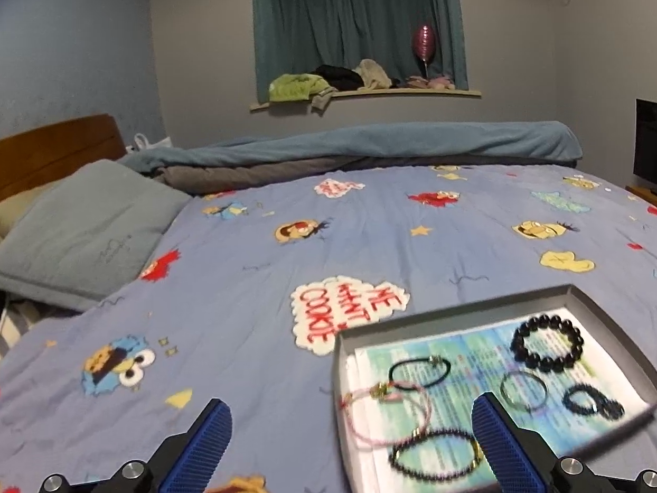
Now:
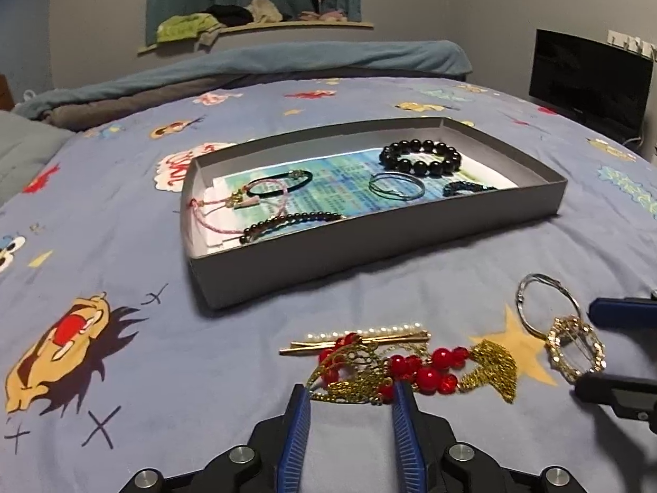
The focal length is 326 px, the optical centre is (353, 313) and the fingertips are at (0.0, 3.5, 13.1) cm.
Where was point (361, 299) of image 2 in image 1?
out of view
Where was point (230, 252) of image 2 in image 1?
out of view
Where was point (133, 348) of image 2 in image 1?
out of view
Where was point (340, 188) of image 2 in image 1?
[475, 389]
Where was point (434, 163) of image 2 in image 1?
[559, 358]
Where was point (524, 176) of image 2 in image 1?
[636, 375]
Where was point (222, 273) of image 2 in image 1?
out of view
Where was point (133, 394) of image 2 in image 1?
out of view
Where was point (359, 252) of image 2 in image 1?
out of view
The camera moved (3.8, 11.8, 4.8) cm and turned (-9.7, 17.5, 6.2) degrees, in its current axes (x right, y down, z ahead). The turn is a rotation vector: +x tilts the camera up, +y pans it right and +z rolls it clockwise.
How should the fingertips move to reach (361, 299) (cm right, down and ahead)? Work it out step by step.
In image 1: out of view, so can't triangulate
Depth by eye ~ 16.7 cm
Right of the camera = (x - centre x) * depth / focal length = (361 - 353) * 16.7 / 326 = 0.4 cm
Down from the camera = (y - centre y) * depth / focal length = (299 - 313) * 16.7 / 326 = -0.7 cm
Offset = (right, down, depth) - fingertips = (0.4, -0.7, 16.7) - (0.0, 3.5, 13.1) = (0.4, -4.2, 3.6) cm
Between the fingers? no
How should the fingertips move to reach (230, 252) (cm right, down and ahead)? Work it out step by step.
In image 1: out of view, so can't triangulate
Depth by eye ~ 14.6 cm
Right of the camera ~ -5.9 cm
Down from the camera ~ -2.9 cm
Offset = (right, down, depth) - fingertips = (-5.9, -2.9, 14.6) - (0.0, 3.5, 13.1) = (-5.9, -6.4, 1.5) cm
Between the fingers? no
